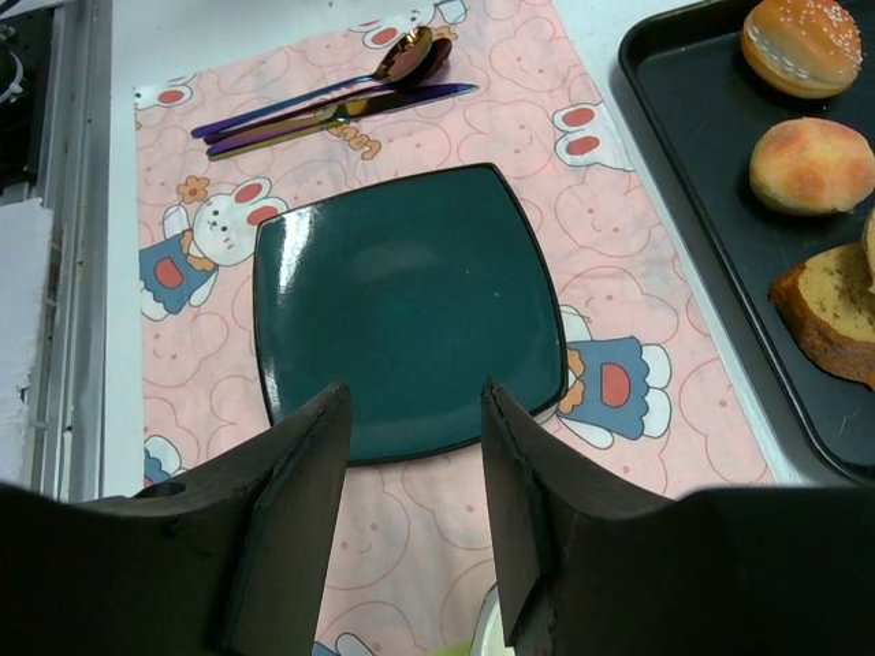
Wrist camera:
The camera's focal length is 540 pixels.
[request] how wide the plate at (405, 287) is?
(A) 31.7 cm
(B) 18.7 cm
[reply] B
